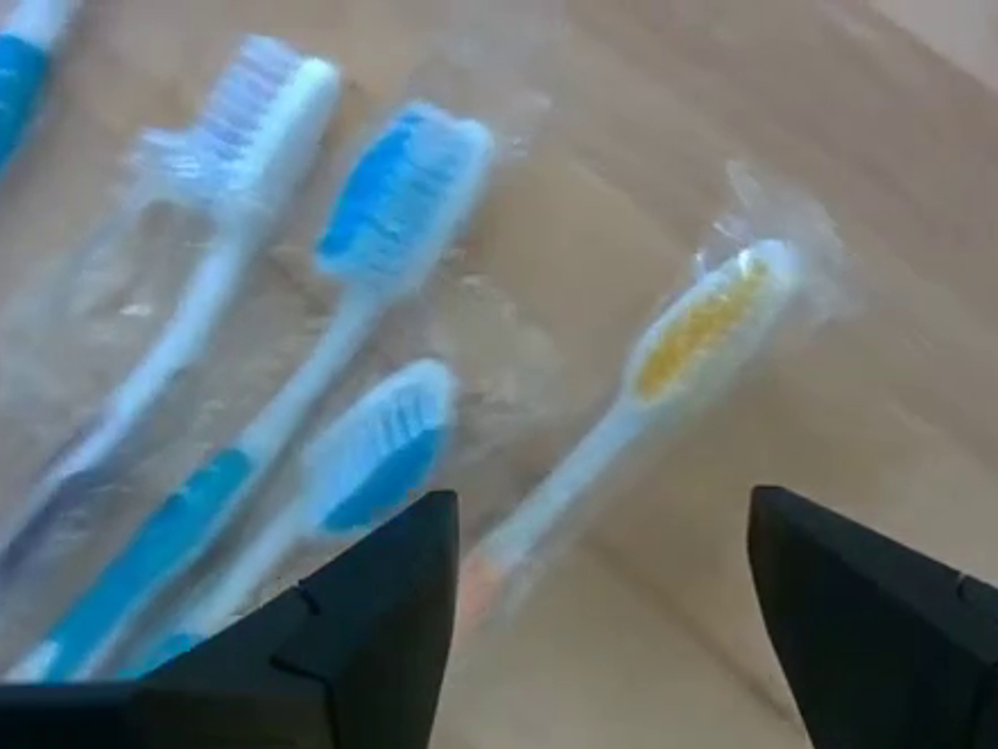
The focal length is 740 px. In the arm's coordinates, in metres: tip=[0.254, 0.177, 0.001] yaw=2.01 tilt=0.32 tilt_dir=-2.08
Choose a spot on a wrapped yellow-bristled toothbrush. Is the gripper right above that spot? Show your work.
Wrapped yellow-bristled toothbrush: pixel (625, 419)
Where the gripper would land: (627, 501)
Offset right in the image ≈ 0.000 m
Offset up in the image ≈ 0.013 m
Image right, in the arm's axes = (cos(yaw), sin(yaw)) = (cos(2.01), sin(2.01)) = (-0.425, 0.905)
Image up, in the arm's axes = (-sin(yaw), cos(yaw)) = (-0.905, -0.425)
Move = offset right · image right + offset up · image up = 0.000 · (-0.425, 0.905) + 0.013 · (-0.905, -0.425) = (-0.012, -0.006) m
New position = tip + move = (0.254, 0.177) + (-0.012, -0.006) = (0.242, 0.171) m
Length of the move = √((-0.012)² + (-0.006)²) = 0.013 m
Lined up (within 0.02 m)? 0.013 < 0.02, so yes
